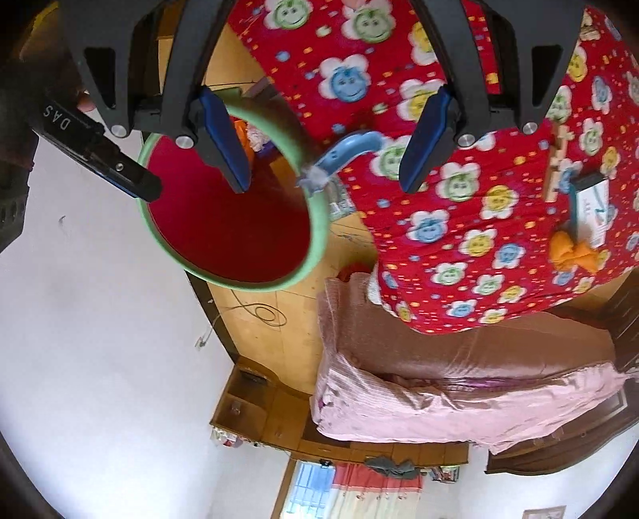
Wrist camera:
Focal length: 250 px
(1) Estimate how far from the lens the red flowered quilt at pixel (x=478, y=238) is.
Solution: 20.9cm
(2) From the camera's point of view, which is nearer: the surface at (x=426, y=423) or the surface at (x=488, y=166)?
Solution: The surface at (x=488, y=166)
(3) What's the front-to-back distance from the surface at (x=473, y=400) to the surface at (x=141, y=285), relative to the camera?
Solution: 24.9cm
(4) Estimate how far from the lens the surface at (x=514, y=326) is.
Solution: 75.0cm
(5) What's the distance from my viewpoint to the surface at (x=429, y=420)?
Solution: 93.7cm
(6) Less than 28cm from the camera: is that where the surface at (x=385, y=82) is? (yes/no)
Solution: Yes
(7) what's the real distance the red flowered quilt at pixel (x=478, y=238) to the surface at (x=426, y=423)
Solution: 127.3cm
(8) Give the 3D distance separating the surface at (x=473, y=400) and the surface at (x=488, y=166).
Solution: 88.4cm
